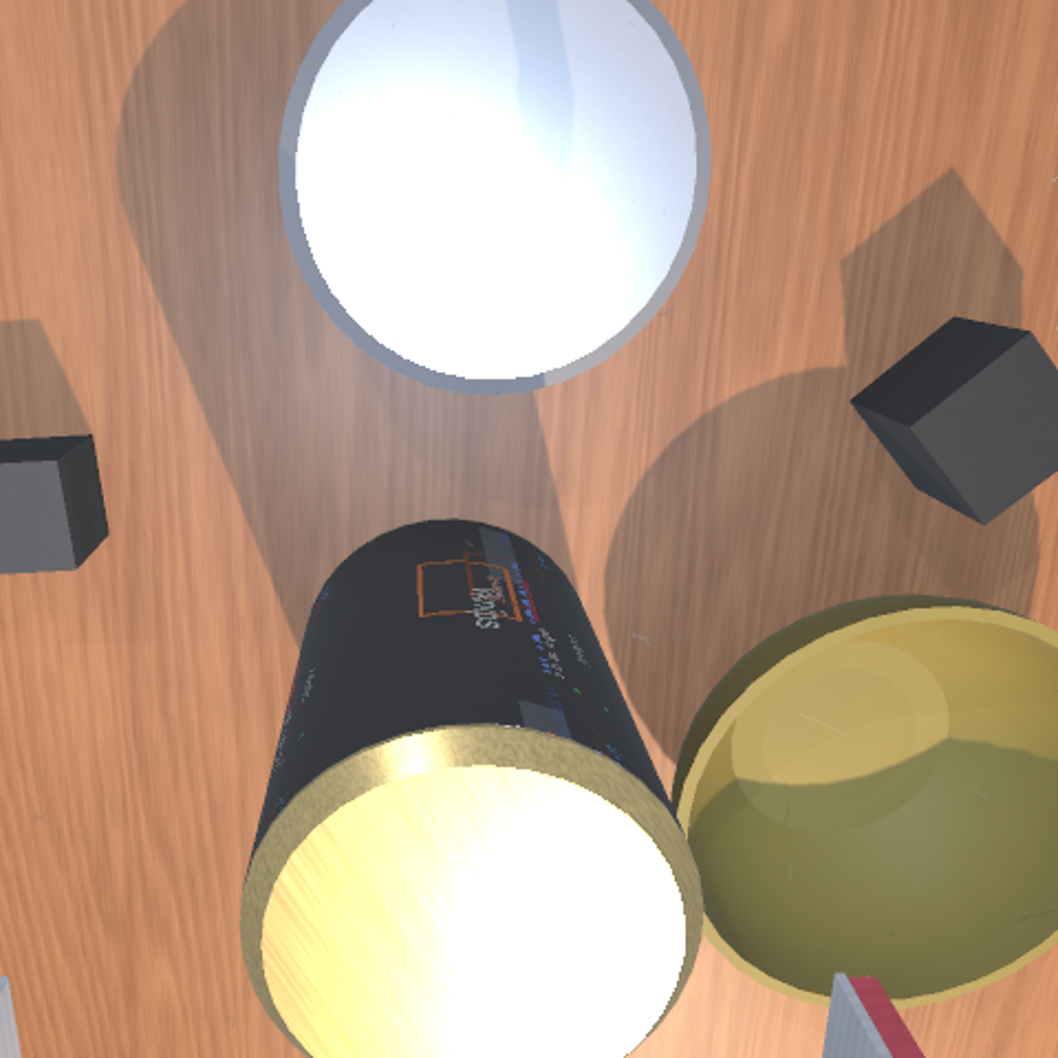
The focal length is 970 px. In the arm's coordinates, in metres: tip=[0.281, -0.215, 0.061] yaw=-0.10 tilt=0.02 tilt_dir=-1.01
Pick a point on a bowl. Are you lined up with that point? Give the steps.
Bowl: pixel (907, 796)
Going straight down, the gripper lands at: (420, 912)
Gap right in the picture: about 0.136 m
Gap up in the picture: about -0.052 m (measured parallel to the ground, though from here the point appears above the landing spot)
Picture right, in the arm's axes = (cos(yaw), sin(yaw)) = (cos(-0.10), sin(-0.10)) = (0.995, -0.100)
Picture up, in the arm's axes = (-sin(yaw), cos(yaw)) = (0.100, 0.995)
Move = gap right * picture right + gap up * picture up = 0.136 * (0.995, -0.100) + (-0.052) * (0.100, 0.995) = (0.130, -0.065) m
Target = tip + move = (0.281, -0.215) + (0.130, -0.065) = (0.411, -0.280) m
Length of the move = sqrt(0.130^2 + (-0.065)^2) = 0.145 m
Lined up (within 0.02 m)? 0.145 >= 0.02, so no
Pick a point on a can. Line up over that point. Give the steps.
Can: pixel (463, 821)
Going straight down, the gripper lands at: (420, 912)
Gap right in the picture: about 0.006 m
Gap up in the picture: about 0.016 m
Picture right, in the arm's axes = (cos(yaw), sin(yaw)) = (cos(-0.10), sin(-0.10)) = (0.995, -0.100)
Picture up, in the arm's axes = (-sin(yaw), cos(yaw)) = (0.100, 0.995)
Move = gap right * picture right + gap up * picture up = 0.006 * (0.995, -0.100) + 0.016 * (0.100, 0.995) = (0.008, 0.015) m
Target = tip + move = (0.281, -0.215) + (0.008, 0.015) = (0.289, -0.200) m
Length of the move = sqrt(0.008^2 + 0.015^2) = 0.017 m
Lined up already (within 0.02 m)? 0.017 < 0.02, so yes
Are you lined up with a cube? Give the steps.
Cube: pixel (25, 505)
Going straight down, the gripper lands at: (420, 912)
Gap right in the picture: about -0.086 m
Gap up in the picture: about 0.040 m
Picture right, in the arm's axes = (cos(yaw), sin(yaw)) = (cos(-0.10), sin(-0.10)) = (0.995, -0.100)
Picture up, in the arm's axes = (-sin(yaw), cos(yaw)) = (0.100, 0.995)
Move = gap right * picture right + gap up * picture up = -0.086 * (0.995, -0.100) + 0.040 * (0.100, 0.995) = (-0.082, 0.048) m
Target = tip + move = (0.281, -0.215) + (-0.082, 0.048) = (0.199, -0.167) m
Length of the move = sqrt((-0.082)^2 + 0.048^2) = 0.095 m
Lined up (within 0.02 m)? 0.095 >= 0.02, so no
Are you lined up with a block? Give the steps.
Block: pixel (977, 417)
Going straight down, the gripper lands at: (420, 912)
Gap right in the picture: about 0.121 m
Gap up in the picture: about 0.060 m
Picture right, in the arm's axes = (cos(yaw), sin(yaw)) = (cos(-0.10), sin(-0.10)) = (0.995, -0.100)
Picture up, in the arm's axes = (-sin(yaw), cos(yaw)) = (0.100, 0.995)
Move = gap right * picture right + gap up * picture up = 0.121 * (0.995, -0.100) + 0.060 * (0.100, 0.995) = (0.126, 0.048) m
Target = tip + move = (0.281, -0.215) + (0.126, 0.048) = (0.407, -0.167) m
Length of the move = sqrt(0.126^2 + 0.048^2) = 0.135 m
Lined up (within 0.02 m)? 0.135 >= 0.02, so no
